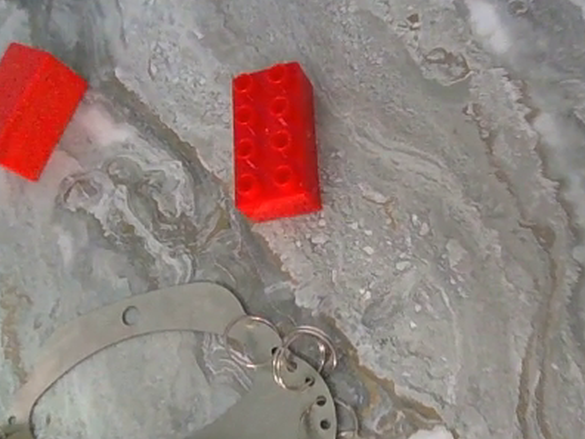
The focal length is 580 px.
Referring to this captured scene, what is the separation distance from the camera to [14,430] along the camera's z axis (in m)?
0.270

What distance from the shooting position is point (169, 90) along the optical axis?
304 mm

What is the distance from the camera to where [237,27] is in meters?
0.302

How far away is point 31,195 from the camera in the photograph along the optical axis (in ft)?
1.035

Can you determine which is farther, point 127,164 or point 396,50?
point 127,164

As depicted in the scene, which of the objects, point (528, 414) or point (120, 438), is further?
point (120, 438)

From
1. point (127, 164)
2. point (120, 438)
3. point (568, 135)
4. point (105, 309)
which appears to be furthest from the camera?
point (127, 164)

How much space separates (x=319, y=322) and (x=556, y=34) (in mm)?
154

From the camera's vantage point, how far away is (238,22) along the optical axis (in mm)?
302

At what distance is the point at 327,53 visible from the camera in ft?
0.903

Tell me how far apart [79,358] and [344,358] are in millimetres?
128

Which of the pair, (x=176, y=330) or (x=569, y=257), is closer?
(x=569, y=257)

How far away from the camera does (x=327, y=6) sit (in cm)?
28.5

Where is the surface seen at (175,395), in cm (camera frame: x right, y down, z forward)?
(-5.0, 7.5, 24.6)

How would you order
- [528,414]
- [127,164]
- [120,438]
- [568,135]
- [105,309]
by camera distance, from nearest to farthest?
[528,414] → [568,135] → [120,438] → [105,309] → [127,164]

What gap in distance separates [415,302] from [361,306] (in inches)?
0.87

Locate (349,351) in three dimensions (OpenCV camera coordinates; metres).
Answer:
(0.023, 0.052, 0.223)

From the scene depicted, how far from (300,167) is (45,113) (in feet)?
0.491

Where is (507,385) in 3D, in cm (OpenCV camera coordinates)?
(7.7, 5.9, 19.7)

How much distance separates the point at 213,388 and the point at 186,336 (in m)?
0.027

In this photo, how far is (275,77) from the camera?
25.2cm

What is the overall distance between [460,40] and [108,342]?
0.677 ft

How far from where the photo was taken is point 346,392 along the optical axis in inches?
8.60
